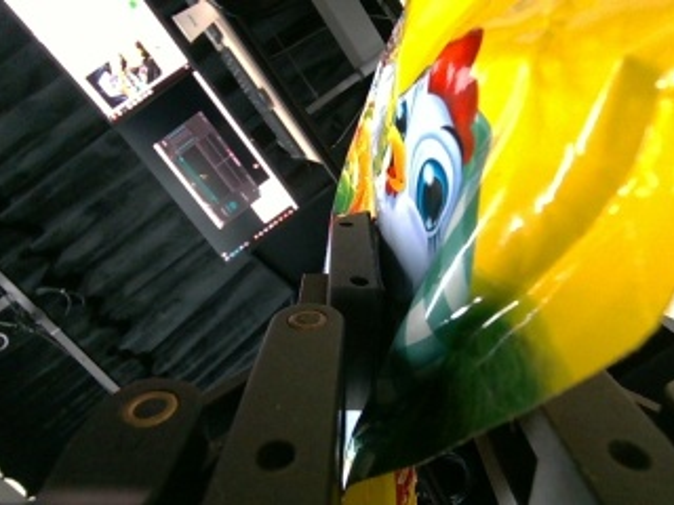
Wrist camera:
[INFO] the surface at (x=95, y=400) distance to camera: 7.7 ft.
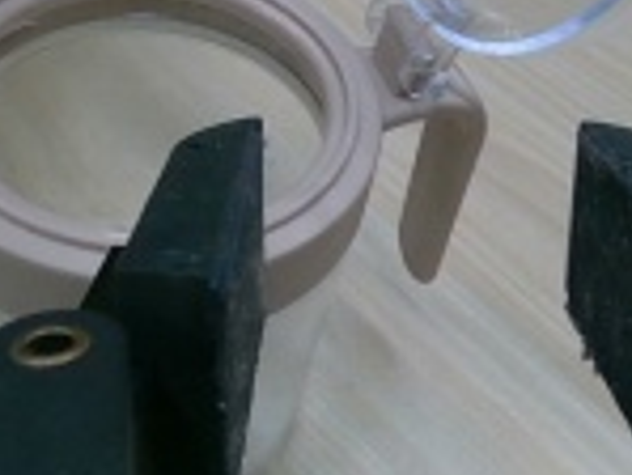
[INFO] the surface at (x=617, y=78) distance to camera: 1.1 ft.
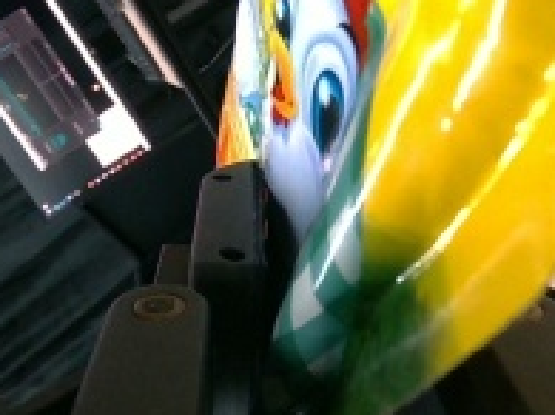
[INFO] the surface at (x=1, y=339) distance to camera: 7.4 ft.
